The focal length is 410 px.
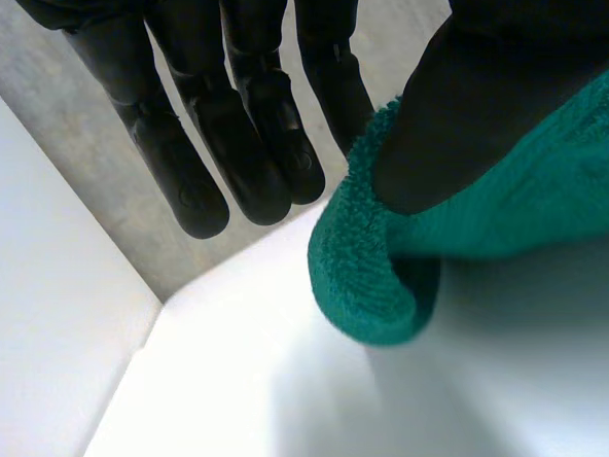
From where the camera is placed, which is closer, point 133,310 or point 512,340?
point 512,340

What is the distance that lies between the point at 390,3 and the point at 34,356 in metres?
0.62

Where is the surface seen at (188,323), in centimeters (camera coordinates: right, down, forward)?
(-13.7, 11.3, 47.8)

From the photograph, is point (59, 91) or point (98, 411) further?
point (59, 91)

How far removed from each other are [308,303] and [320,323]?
0.04m

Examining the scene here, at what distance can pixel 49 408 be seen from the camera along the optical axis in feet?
1.10

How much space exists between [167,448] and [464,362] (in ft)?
0.67

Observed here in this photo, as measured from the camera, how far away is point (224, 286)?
0.53 metres

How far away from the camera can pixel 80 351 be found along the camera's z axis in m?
0.41

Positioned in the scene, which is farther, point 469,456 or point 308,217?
point 308,217

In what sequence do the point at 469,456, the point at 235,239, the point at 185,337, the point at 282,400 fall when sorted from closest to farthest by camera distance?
the point at 469,456, the point at 282,400, the point at 185,337, the point at 235,239

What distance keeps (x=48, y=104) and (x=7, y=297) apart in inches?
12.43

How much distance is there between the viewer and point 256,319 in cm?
37.9

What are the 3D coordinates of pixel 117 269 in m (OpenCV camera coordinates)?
(-0.263, 0.057, 0.570)

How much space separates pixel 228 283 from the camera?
0.53 meters

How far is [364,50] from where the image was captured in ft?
1.96

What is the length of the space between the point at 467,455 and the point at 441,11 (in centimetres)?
62.4

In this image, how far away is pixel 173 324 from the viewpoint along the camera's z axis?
0.51m

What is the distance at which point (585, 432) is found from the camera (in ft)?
0.47

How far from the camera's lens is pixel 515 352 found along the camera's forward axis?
0.625 ft

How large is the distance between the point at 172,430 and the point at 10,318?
191mm

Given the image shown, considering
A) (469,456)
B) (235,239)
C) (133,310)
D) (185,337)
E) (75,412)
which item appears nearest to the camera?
(469,456)

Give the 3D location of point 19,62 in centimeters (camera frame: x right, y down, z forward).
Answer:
(-38.3, -22.3, 54.3)
